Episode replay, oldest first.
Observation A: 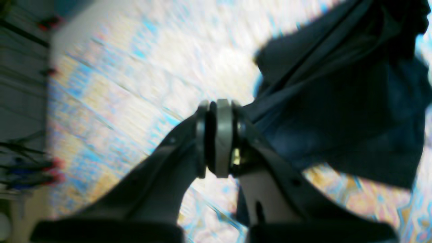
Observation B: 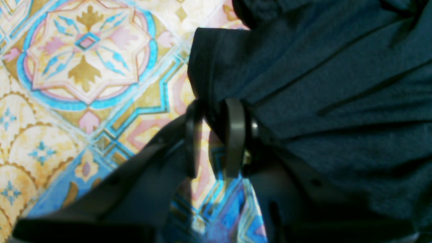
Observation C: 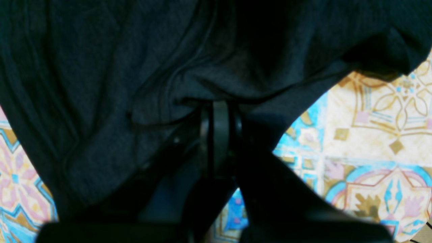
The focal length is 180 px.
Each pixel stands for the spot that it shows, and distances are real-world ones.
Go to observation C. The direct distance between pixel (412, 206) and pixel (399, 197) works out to 0.8 cm.
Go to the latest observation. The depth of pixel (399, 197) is 10.1 cm.
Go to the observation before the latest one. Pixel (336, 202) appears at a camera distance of 5.3 cm.
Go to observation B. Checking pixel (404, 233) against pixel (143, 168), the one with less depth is pixel (404, 233).
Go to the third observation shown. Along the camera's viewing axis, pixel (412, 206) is 9.9 cm out.
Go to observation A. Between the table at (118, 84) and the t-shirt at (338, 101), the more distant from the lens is the table.
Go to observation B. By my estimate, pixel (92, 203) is 5.1 cm from the camera.
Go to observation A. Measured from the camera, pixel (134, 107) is 44.0 cm away.
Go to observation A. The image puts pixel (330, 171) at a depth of 26.5 cm.
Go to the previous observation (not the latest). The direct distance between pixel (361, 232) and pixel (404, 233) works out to 1.0 cm.
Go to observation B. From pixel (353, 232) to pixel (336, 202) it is 1.3 cm.
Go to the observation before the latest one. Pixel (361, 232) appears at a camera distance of 4.1 cm.
